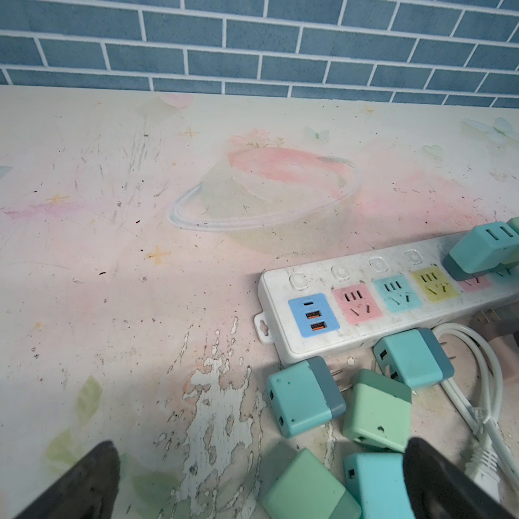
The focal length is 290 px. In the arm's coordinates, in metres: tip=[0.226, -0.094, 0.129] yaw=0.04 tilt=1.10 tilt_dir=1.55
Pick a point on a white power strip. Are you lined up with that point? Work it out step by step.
White power strip: at (337, 303)
Going straight down, the gripper lands at: (229, 484)
Gap right in the image: about 0.084 m
Gap up in the image: about 0.121 m
Image right, in the arm's axes = (cos(yaw), sin(yaw)) = (cos(0.04), sin(0.04)) = (0.999, 0.040)
Image up, in the arm's axes = (-sin(yaw), cos(yaw)) = (-0.040, 0.999)
Move = gap right * image right + gap up * image up = 0.084 * (0.999, 0.040) + 0.121 * (-0.040, 0.999) = (0.079, 0.124) m
Goal = tip + move = (0.226, -0.094) + (0.079, 0.124) = (0.305, 0.030) m
Distance to move = sqrt(0.079^2 + 0.124^2) = 0.147 m
Lined up (within 0.02 m)? 0.147 >= 0.02, so no
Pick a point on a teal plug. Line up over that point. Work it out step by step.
Teal plug: at (302, 390)
Going straight down, the gripper lands at: (229, 484)
Gap right in the image: about 0.048 m
Gap up in the image: about 0.052 m
Image right, in the arm's axes = (cos(yaw), sin(yaw)) = (cos(0.04), sin(0.04)) = (0.999, 0.040)
Image up, in the arm's axes = (-sin(yaw), cos(yaw)) = (-0.040, 0.999)
Move = gap right * image right + gap up * image up = 0.048 * (0.999, 0.040) + 0.052 * (-0.040, 0.999) = (0.046, 0.054) m
Goal = tip + move = (0.226, -0.094) + (0.046, 0.054) = (0.272, -0.040) m
Distance to move = sqrt(0.046^2 + 0.054^2) = 0.071 m
Lined up before moving (within 0.02 m)? 0.071 >= 0.02, so no
